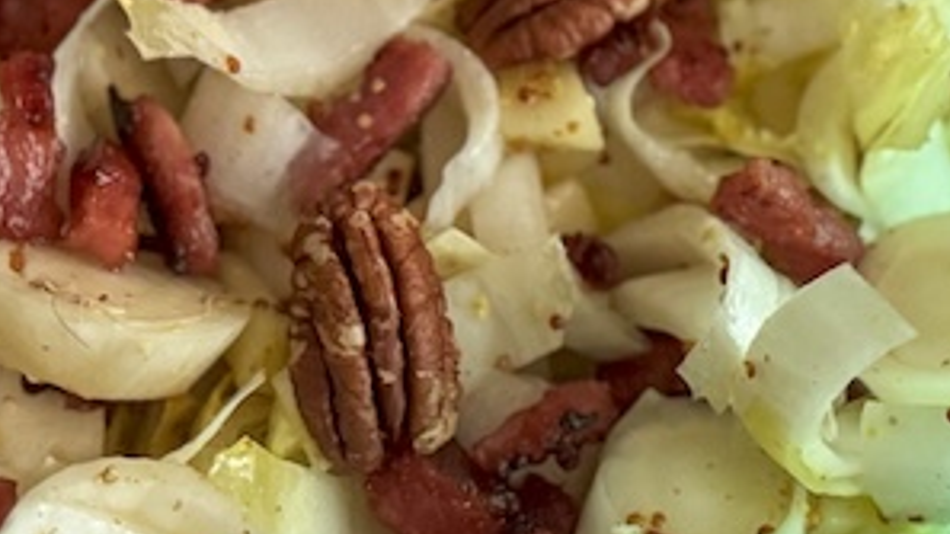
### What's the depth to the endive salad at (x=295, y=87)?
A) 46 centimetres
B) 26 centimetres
A) 46 centimetres

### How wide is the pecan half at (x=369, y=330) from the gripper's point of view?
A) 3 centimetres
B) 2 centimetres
B) 2 centimetres

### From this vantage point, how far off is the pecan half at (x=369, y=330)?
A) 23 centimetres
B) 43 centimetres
B) 43 centimetres

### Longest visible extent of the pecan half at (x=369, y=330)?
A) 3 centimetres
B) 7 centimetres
A) 3 centimetres

